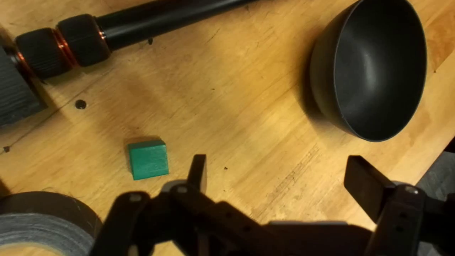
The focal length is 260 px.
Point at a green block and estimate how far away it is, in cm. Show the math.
Location: (149, 161)
Edges: (129, 161), (167, 154)
Apparent span = √((167 - 129)² + (161 - 154)²) = 39 px
True span ≈ 3.6 cm
Distance = focal length × true span / apparent span = 260 × 3.6 / 39 = 24.0 cm
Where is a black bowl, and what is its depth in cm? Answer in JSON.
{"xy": [380, 67], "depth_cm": 36.4}
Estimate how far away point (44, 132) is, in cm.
23.6
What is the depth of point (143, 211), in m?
0.099
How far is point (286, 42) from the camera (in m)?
0.323
